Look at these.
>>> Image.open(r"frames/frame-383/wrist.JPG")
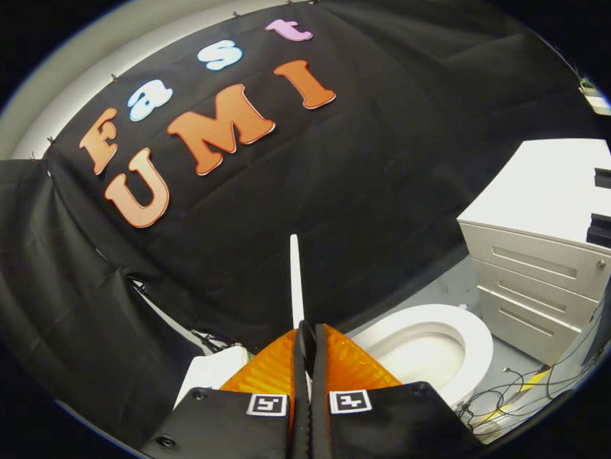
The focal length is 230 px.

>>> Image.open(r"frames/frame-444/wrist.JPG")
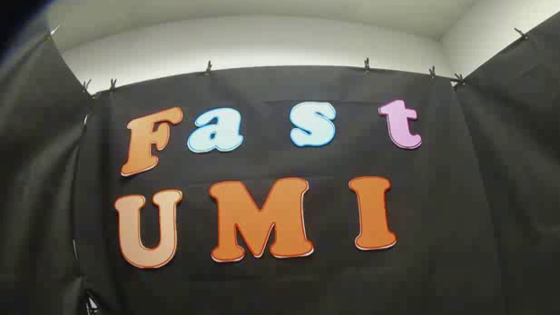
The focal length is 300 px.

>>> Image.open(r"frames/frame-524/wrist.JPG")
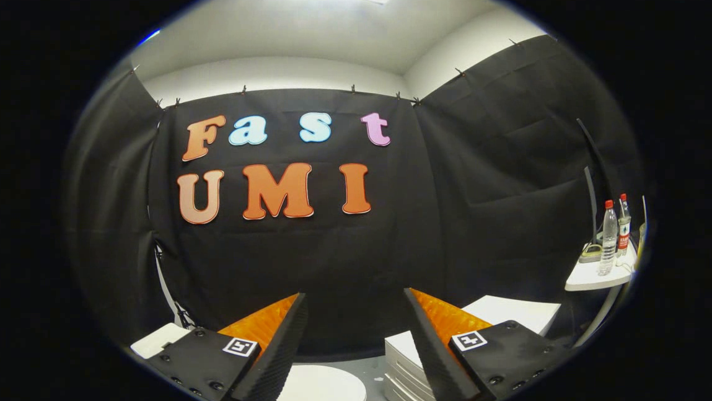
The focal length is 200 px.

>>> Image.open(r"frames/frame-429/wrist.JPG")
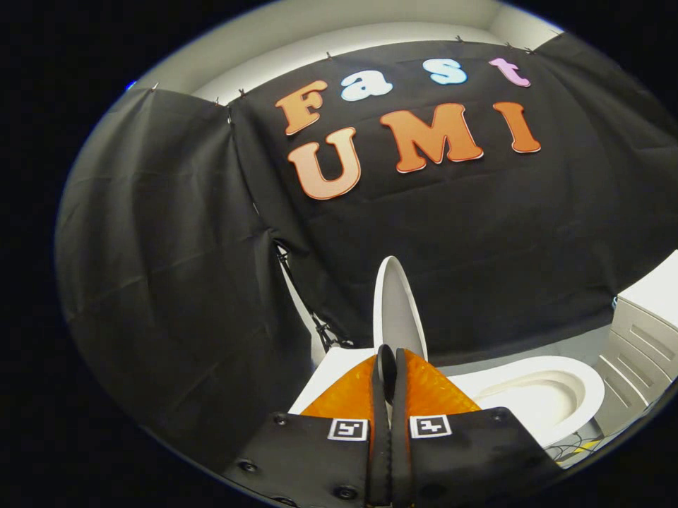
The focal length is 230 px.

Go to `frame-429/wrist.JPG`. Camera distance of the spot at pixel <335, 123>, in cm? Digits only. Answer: 88.7
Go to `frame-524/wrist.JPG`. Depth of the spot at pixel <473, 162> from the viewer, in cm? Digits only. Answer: 120.1
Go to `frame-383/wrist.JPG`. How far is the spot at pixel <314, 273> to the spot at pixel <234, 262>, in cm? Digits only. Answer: 39.9
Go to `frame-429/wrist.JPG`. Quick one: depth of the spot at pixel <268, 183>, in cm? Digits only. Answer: 105.0
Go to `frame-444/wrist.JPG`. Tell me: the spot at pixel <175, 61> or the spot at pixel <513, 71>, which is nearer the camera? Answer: spot at pixel <513, 71>
